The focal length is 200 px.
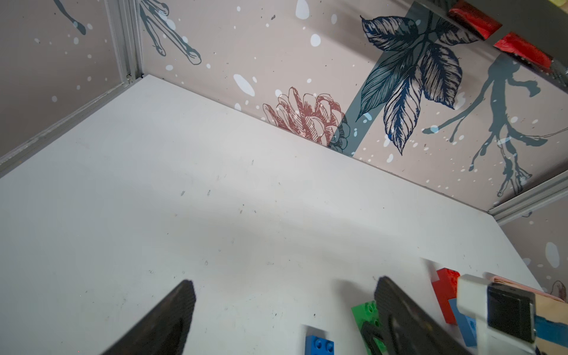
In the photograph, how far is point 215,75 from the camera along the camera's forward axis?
509mm

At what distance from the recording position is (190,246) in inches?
11.10

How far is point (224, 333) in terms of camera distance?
238 mm

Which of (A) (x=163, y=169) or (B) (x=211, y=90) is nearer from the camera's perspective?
(A) (x=163, y=169)

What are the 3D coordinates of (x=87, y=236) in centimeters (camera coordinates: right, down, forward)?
(-24.2, 7.3, 24.7)

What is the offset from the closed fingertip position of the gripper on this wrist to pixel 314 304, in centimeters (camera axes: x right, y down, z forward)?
(4.7, 13.1, 19.9)

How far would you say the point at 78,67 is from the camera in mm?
380

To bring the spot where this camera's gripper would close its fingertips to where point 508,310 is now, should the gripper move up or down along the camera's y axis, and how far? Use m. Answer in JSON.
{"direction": "down", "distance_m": 0.051}

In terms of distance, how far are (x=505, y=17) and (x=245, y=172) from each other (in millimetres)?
437

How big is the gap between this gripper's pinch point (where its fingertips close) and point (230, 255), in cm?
22.2

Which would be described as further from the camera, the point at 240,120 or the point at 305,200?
the point at 240,120

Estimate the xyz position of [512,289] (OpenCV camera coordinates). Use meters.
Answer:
(0.190, 0.090, 0.165)

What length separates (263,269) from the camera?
299 mm

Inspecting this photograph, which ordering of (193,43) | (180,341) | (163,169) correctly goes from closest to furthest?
(180,341) → (163,169) → (193,43)

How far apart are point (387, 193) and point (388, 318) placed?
0.506 meters

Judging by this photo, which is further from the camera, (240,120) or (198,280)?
(240,120)

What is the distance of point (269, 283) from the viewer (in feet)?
0.950

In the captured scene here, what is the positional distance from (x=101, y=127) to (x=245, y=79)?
311 millimetres

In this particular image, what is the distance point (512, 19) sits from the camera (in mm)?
260

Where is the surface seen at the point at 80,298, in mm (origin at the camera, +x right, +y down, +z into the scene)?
(-216, 125, 212)

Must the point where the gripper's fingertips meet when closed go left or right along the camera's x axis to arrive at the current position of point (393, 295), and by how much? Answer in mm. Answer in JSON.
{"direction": "right", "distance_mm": 45}

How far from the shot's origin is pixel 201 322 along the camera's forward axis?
23.6cm

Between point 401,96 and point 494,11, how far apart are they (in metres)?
0.252

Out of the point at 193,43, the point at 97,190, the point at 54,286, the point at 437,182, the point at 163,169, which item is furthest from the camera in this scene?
the point at 437,182

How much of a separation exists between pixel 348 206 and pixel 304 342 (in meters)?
0.262

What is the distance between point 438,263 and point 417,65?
16.73 inches

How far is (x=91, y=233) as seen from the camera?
0.250 m
